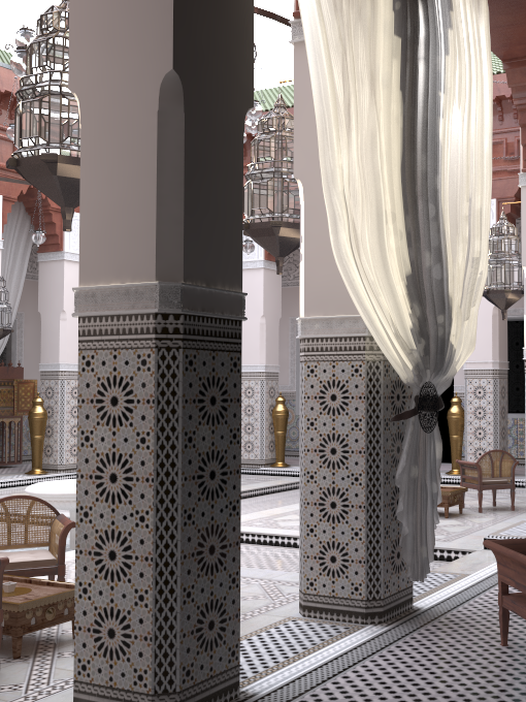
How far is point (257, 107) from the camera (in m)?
3.995
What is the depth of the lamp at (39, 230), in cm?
526.5
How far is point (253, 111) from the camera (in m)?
4.220
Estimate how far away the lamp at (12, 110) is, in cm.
440.4
